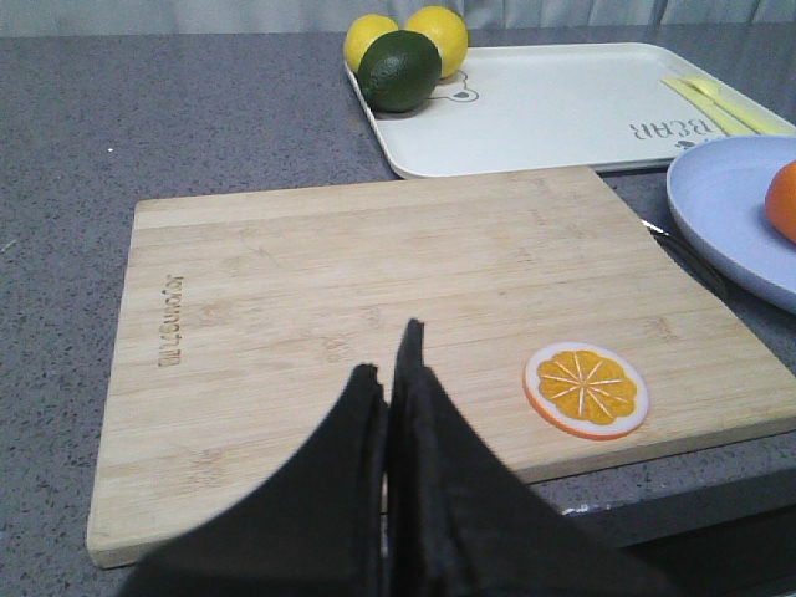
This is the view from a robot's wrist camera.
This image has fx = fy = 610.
> Which way, left or right, should the orange at (581, 386) be dragged across the image to reach the plate at (717, 183)?
right
> right or left: to end up in the horizontal centre of the frame, which way does the tray at (578, 105) move?
left
> Quick one: is the plate at (717, 183) farther from the lens than the orange at (581, 386), or closer?
farther
> i need to know: does the orange at (581, 386) go farther from the camera or closer to the camera when it's moved to the tray at (578, 105)?
farther
